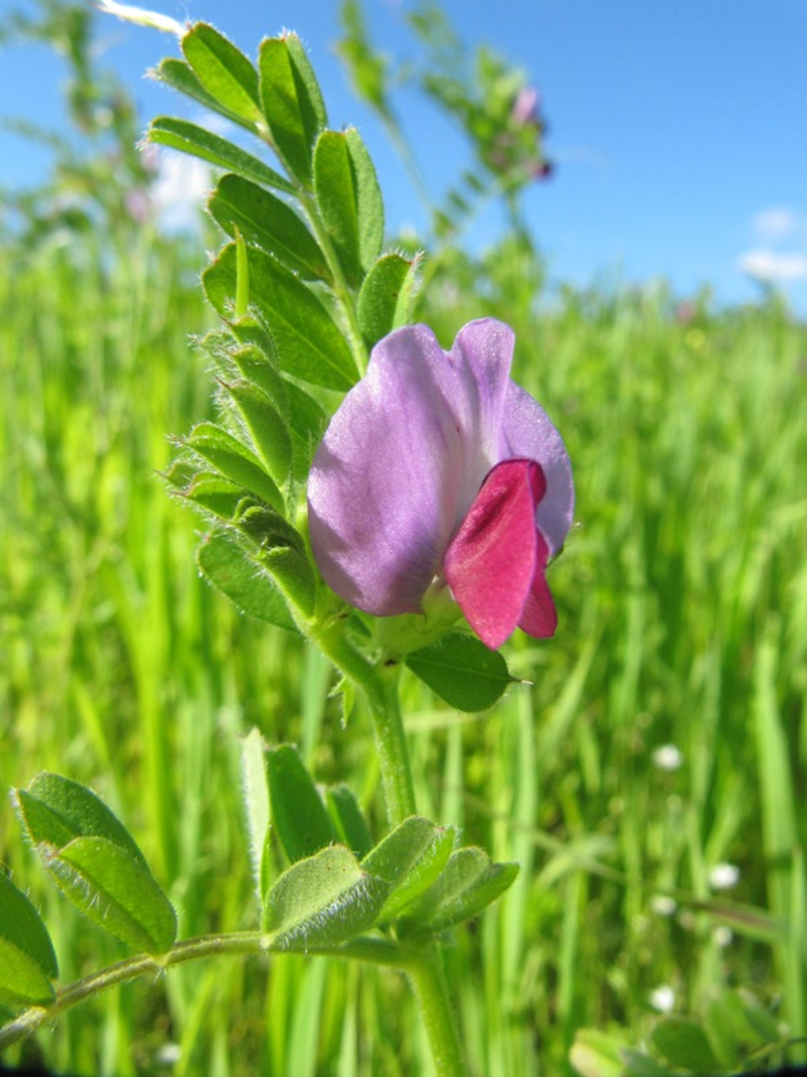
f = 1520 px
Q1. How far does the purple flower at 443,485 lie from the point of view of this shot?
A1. 9.9 cm

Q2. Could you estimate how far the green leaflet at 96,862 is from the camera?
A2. 9.3 cm

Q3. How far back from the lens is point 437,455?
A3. 9.8 cm

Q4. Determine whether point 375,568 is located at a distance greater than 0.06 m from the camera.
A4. yes

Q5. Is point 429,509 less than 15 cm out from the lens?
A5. yes

